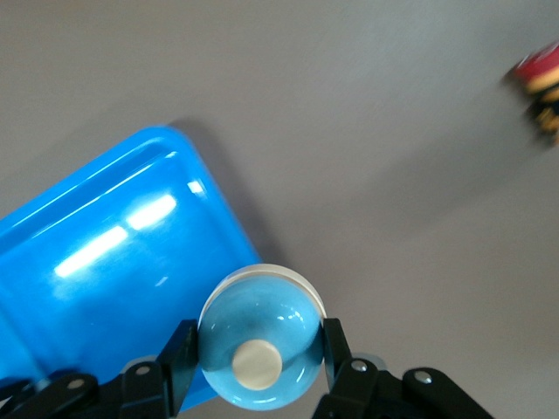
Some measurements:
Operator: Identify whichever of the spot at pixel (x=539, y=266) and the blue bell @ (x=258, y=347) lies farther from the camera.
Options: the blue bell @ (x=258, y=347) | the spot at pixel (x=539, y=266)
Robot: the spot at pixel (x=539, y=266)
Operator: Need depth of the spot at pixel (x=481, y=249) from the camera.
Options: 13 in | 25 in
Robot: 13 in
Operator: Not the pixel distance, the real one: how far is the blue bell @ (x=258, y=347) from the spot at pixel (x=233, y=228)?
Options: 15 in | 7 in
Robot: 7 in
